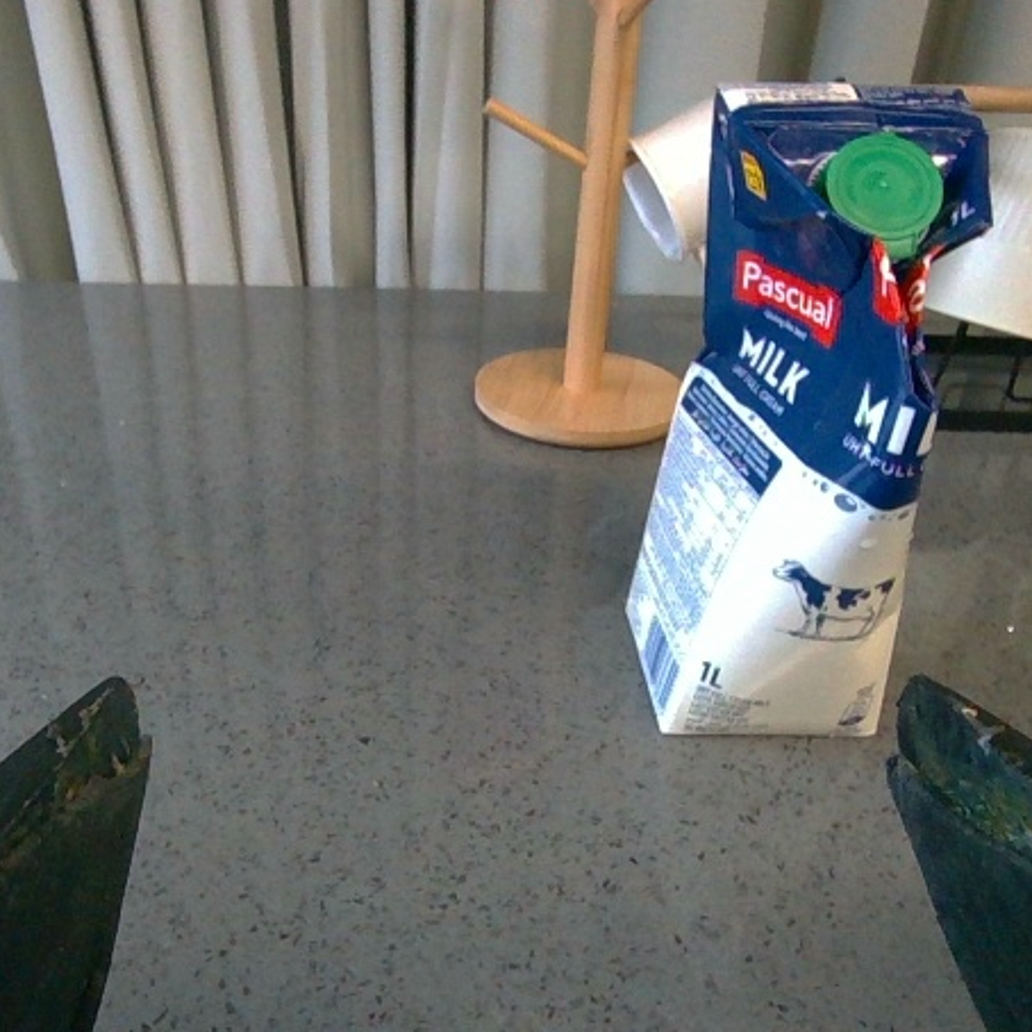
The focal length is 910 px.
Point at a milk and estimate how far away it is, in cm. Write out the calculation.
Location: (796, 428)
Edge pixels: (751, 731), (864, 89)
Size in the image = √((864 - 751)² + (731 - 89)²) = 652 px
Actual size ≈ 19.8 cm
Distance = focal length · actual size / size in the image = 910 · 19.8 / 652 = 27.6 cm
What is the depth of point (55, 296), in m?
0.75
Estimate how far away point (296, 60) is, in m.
0.67
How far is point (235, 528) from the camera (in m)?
0.42
